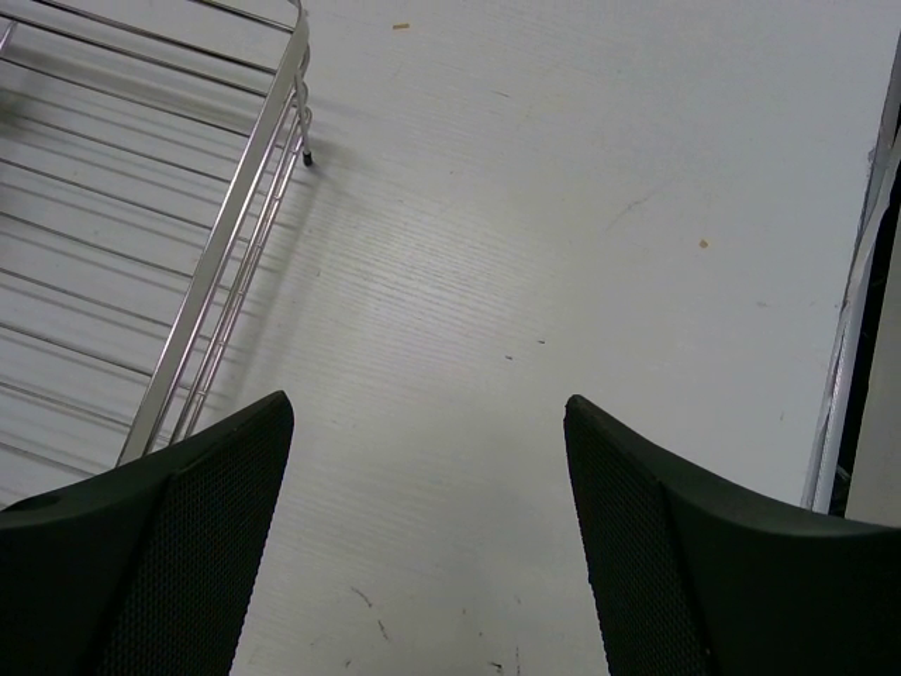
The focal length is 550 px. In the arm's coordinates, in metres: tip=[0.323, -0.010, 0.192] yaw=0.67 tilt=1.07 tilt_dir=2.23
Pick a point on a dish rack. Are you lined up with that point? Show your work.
Dish rack: pixel (151, 147)
Spot straight below the gripper: (436, 429)
Error right in the image ≈ -0.186 m
Error up in the image ≈ 0.177 m
Image right, in the arm's axes = (cos(yaw), sin(yaw)) = (cos(0.67), sin(0.67)) = (0.784, 0.621)
Image up, in the arm's axes = (-sin(yaw), cos(yaw)) = (-0.621, 0.784)
Move = error right × image right + error up × image up = -0.186 × (0.784, 0.621) + 0.177 × (-0.621, 0.784) = (-0.256, 0.023) m
Target = tip + move = (0.323, -0.010) + (-0.256, 0.023) = (0.067, 0.013) m
Length of the move = √((-0.256)² + 0.023²) = 0.257 m
Lined up (within 0.02 m)? 0.257 ≥ 0.02, so no
